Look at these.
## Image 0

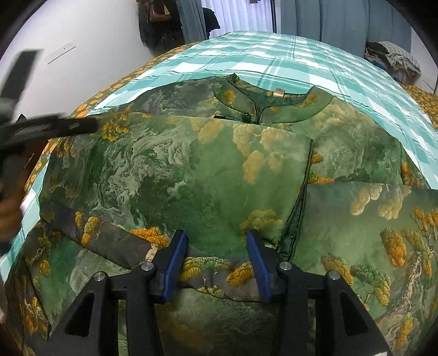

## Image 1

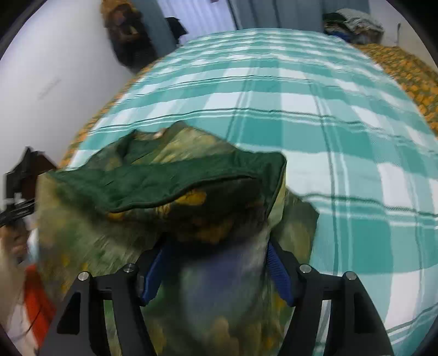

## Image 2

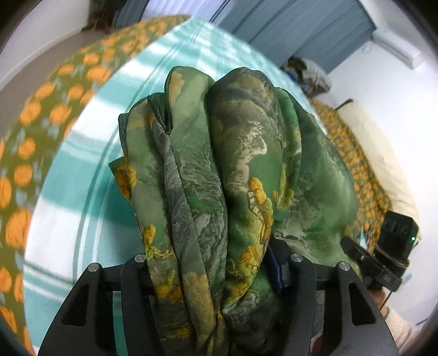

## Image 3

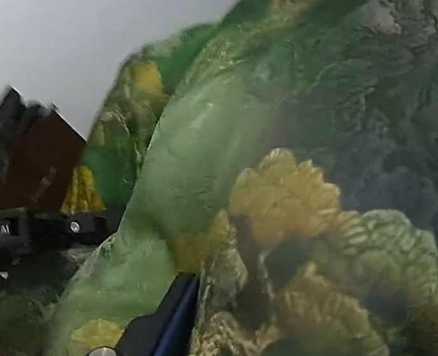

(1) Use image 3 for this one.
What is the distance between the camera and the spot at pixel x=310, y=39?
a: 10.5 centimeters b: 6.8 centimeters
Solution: a: 10.5 centimeters
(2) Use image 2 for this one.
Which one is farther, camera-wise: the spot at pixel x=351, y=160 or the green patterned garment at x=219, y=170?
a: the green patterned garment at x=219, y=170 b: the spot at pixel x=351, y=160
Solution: b: the spot at pixel x=351, y=160
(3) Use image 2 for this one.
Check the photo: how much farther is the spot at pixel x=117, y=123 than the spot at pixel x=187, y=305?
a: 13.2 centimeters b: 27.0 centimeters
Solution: a: 13.2 centimeters
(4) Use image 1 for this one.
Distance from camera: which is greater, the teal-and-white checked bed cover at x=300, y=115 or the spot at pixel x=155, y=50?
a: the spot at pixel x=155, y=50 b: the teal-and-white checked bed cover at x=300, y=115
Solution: a: the spot at pixel x=155, y=50
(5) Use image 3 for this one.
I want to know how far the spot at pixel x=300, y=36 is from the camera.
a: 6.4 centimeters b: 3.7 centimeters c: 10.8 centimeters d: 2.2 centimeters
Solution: c: 10.8 centimeters
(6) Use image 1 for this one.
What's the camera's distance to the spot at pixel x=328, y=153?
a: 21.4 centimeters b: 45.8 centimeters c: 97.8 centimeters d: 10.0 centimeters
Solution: a: 21.4 centimeters
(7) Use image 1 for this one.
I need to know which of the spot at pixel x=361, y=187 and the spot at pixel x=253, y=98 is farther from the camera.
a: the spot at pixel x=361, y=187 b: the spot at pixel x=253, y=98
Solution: b: the spot at pixel x=253, y=98
